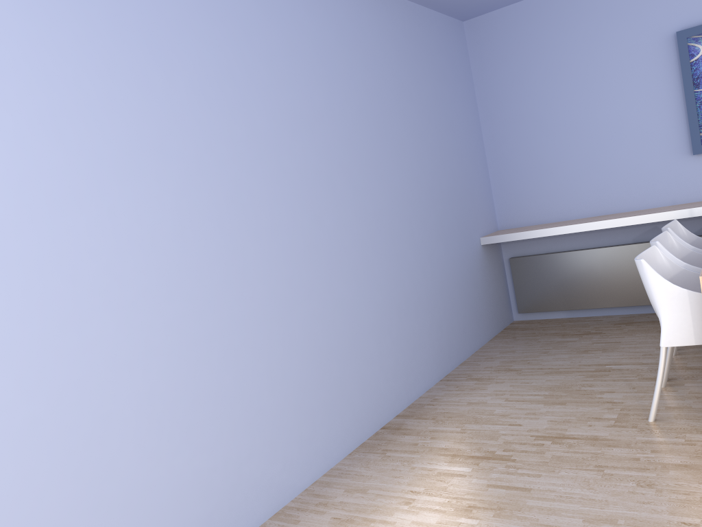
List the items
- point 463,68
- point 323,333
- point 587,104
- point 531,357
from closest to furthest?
point 323,333 → point 531,357 → point 587,104 → point 463,68

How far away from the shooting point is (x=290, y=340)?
2.97m

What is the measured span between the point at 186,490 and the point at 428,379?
2087 mm

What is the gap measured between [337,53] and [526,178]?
7.76ft

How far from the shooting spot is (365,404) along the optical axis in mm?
3443

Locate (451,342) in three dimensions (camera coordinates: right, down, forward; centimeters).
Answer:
(73, 58, 444)

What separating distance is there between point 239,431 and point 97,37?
1673 mm

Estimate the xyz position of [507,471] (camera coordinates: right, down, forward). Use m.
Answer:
(0.70, 0.93, 2.73)

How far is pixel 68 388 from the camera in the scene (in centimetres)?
202

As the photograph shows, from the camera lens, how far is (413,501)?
2.62 m

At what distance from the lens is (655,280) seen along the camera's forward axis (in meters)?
2.86

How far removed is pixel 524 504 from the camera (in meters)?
2.43

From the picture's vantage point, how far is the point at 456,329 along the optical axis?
4528 millimetres

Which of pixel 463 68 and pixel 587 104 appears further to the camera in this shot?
pixel 463 68

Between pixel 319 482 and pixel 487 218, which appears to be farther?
pixel 487 218

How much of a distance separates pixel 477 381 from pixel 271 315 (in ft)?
5.85

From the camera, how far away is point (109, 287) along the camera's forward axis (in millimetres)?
2184

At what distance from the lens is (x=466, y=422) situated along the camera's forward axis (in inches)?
133

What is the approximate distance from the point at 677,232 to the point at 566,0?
2.07 metres

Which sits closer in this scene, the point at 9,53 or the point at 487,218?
the point at 9,53

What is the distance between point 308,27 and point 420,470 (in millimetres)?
2415

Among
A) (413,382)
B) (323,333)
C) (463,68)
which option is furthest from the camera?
(463,68)

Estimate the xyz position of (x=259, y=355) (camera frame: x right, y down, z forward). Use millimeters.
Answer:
(-418, 418, 2780)
